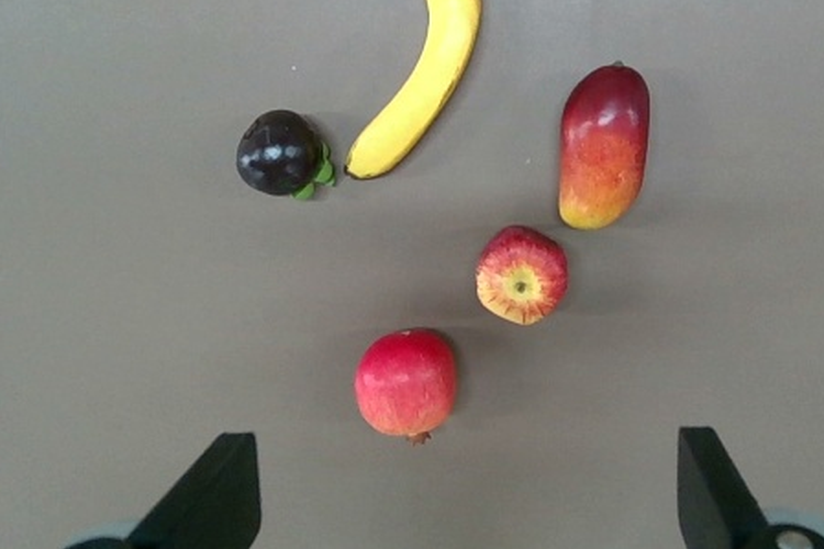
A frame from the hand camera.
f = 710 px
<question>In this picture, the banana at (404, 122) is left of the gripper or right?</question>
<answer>left</answer>
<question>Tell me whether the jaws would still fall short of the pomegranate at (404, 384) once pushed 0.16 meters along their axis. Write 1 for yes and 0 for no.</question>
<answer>1</answer>
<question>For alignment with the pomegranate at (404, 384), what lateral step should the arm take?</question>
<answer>0.073 meters to the left</answer>
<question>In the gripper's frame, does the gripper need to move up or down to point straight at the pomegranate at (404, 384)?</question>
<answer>down</answer>
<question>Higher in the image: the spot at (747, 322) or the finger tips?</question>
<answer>the spot at (747, 322)</answer>
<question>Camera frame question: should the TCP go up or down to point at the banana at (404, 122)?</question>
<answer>up</answer>
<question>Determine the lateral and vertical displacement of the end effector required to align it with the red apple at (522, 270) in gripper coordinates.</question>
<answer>0.013 meters to the right; 0.035 meters down</answer>
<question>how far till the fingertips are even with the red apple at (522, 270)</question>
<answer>0.341 meters</answer>
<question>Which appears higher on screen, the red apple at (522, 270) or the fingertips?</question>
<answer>the red apple at (522, 270)</answer>
